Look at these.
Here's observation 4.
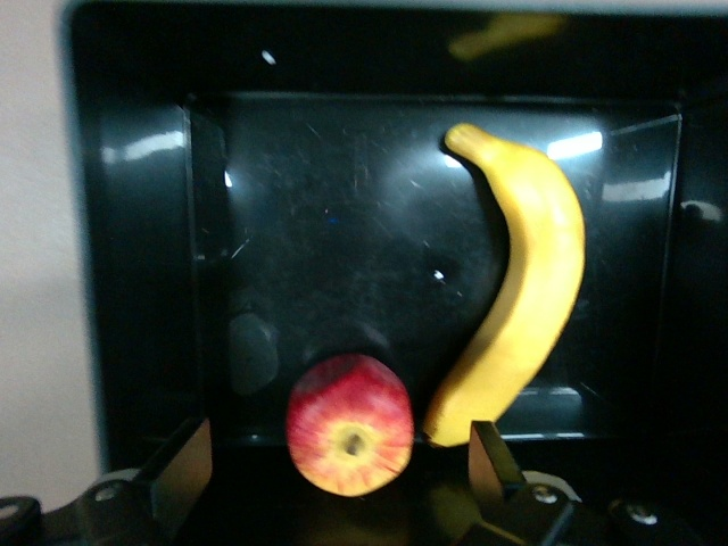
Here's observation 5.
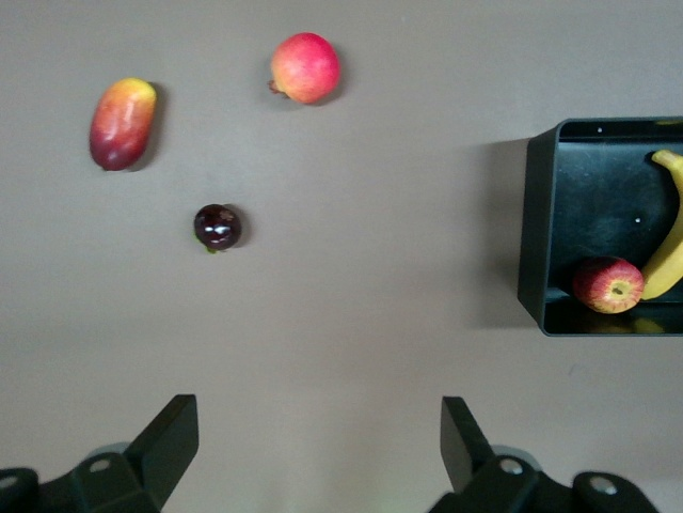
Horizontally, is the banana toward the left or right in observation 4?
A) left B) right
B
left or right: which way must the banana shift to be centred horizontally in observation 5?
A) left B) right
A
